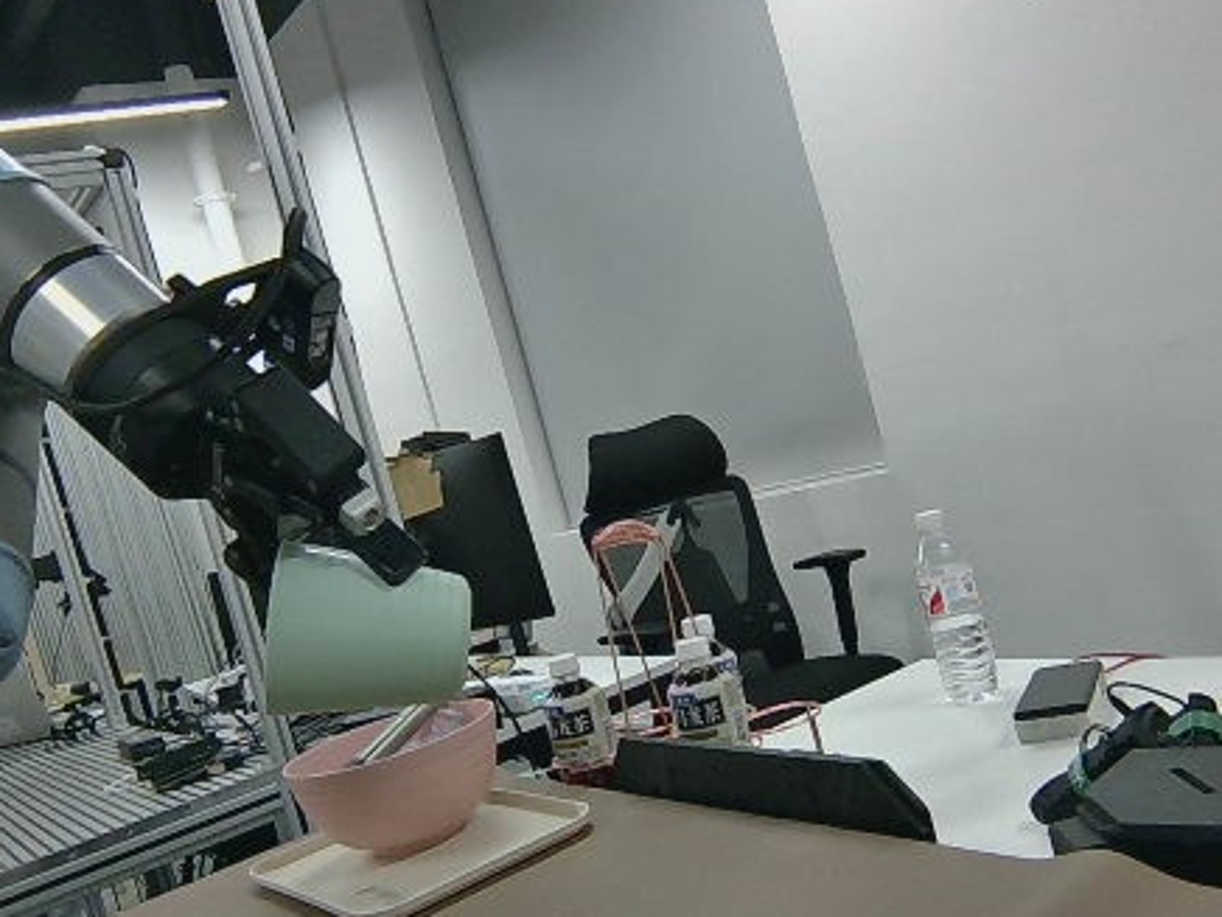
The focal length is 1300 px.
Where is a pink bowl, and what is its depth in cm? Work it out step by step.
Pixel: (407, 803)
Endpoints: (307, 810), (494, 762)
Size in the image = √((494 - 307)² + (810 - 762)²) = 193 px
Real size ≈ 16.8 cm
Distance from the camera = focal length × real size / size in the image = 1300 × 16.8 / 193 = 113.2 cm
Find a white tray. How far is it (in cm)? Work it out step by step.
Pixel: (334, 876)
Endpoints: (296, 900), (589, 813)
Size in the image = √((589 - 296)² + (900 - 813)²) = 306 px
Real size ≈ 25.0 cm
Distance from the camera = focal length × real size / size in the image = 1300 × 25.0 / 306 = 106.2 cm
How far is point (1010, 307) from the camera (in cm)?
298.2
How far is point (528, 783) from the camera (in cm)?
126.9
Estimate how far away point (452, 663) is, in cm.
60.3
